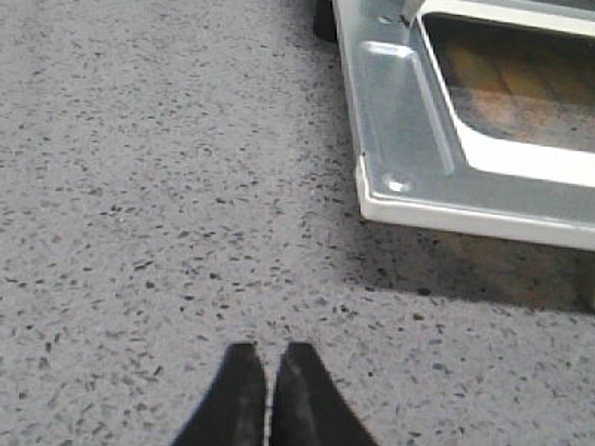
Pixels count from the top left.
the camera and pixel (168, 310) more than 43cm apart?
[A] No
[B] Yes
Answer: [A]
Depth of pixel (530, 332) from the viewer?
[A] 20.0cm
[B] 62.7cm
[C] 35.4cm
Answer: [A]
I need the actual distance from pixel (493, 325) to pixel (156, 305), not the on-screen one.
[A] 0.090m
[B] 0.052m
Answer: [A]
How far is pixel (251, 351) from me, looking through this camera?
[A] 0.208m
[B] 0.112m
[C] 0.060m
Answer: [B]
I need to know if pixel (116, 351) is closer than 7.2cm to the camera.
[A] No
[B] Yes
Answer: [A]
